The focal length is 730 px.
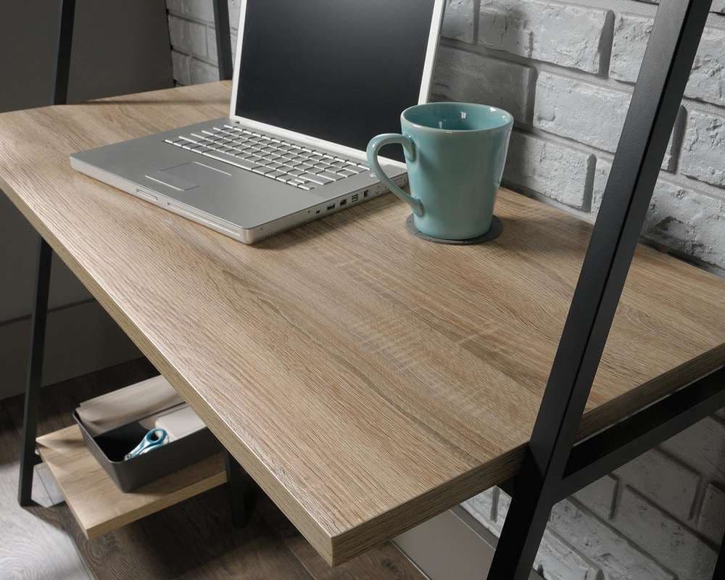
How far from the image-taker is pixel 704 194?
2.18ft

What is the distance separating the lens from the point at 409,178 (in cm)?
70

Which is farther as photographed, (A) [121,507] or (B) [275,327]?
(A) [121,507]

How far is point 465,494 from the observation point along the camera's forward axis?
1.40ft

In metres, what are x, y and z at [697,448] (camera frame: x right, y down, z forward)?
(0.34, 0.16, 0.75)

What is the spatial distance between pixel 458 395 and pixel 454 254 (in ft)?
0.73

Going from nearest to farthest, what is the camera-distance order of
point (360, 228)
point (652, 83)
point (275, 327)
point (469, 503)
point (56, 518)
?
1. point (652, 83)
2. point (275, 327)
3. point (360, 228)
4. point (469, 503)
5. point (56, 518)

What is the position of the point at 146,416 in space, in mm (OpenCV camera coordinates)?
(-403, 236, 1361)

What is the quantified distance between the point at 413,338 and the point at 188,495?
2.83 ft

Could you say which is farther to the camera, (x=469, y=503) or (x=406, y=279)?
(x=469, y=503)

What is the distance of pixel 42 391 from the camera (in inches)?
67.7

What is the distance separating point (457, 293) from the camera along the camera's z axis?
0.61 meters

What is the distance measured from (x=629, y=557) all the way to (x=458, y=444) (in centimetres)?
57

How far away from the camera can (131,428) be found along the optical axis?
1343 millimetres

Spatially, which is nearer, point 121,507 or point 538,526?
point 538,526

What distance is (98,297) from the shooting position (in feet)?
2.08

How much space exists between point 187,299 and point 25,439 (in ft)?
3.09

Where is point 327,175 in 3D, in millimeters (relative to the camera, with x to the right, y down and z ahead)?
(-39, -125, 799)

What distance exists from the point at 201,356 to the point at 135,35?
130 cm

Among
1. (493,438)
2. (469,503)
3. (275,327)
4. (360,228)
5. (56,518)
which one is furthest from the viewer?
(56,518)

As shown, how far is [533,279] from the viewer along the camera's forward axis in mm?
627

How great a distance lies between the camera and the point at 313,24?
88 centimetres

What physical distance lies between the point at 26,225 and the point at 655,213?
1.36 metres
